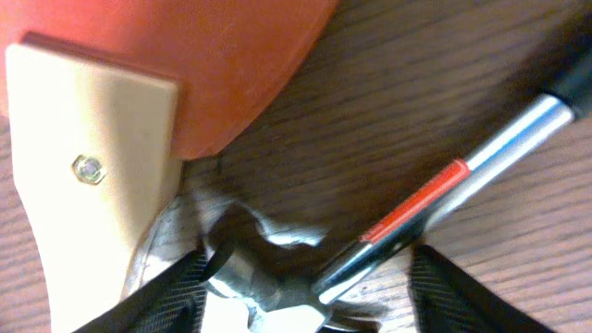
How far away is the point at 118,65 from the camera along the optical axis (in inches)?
2.51

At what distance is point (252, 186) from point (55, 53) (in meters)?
0.055

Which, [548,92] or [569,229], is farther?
[569,229]

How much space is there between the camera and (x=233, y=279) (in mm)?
84

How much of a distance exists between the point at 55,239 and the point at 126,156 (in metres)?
0.031

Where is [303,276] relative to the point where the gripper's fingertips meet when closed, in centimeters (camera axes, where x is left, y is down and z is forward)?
(-0.4, 0.1, 0.1)

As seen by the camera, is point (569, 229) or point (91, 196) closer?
point (91, 196)

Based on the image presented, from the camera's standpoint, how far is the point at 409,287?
0.094 meters

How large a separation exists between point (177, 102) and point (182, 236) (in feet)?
0.153

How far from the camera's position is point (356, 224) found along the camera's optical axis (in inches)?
3.66

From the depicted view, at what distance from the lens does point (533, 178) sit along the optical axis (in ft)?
0.289

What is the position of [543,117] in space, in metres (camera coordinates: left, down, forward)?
(-0.061, -0.011, 0.072)

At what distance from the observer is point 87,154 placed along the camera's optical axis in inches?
2.65

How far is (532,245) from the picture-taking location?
96 mm

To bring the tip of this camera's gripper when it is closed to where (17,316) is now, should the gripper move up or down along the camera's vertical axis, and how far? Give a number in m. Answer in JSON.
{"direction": "down", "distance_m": 0.019}

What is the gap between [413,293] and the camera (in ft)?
0.285

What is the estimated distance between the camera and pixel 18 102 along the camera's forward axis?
0.063m

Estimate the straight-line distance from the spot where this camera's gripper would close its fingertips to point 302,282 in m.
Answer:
0.004

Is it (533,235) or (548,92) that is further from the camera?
(533,235)

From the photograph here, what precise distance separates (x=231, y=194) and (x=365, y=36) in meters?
0.057

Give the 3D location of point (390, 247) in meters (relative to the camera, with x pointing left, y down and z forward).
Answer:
(-0.028, 0.024, 0.086)

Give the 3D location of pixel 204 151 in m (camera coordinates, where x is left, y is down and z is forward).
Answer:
(0.022, -0.003, 0.074)

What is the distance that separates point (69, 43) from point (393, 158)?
0.272 ft

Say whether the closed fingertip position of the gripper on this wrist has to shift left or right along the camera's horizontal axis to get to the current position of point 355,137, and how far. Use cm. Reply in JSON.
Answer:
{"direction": "right", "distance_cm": 1.8}

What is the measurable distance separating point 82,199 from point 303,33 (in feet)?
0.213
